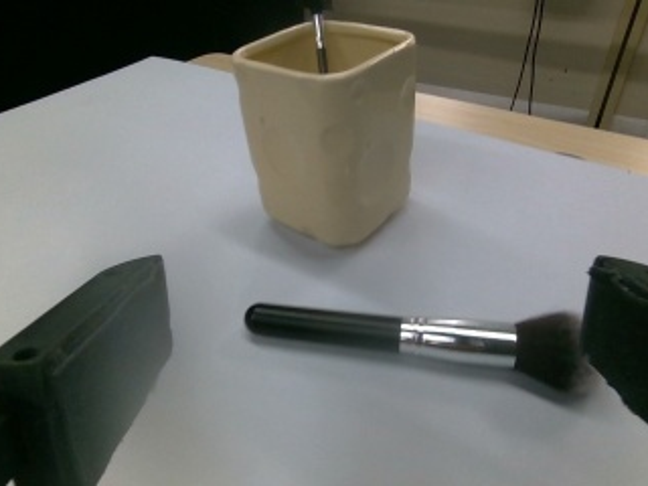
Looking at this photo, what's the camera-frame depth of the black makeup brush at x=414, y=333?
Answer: 0.20 metres
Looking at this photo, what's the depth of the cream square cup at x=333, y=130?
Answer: 0.21 metres
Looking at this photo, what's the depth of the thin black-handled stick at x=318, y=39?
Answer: 0.26 metres
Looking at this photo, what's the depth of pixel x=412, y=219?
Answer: 0.29 metres
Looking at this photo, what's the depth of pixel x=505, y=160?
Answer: 0.33 metres
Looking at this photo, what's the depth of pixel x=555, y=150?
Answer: 0.38 metres
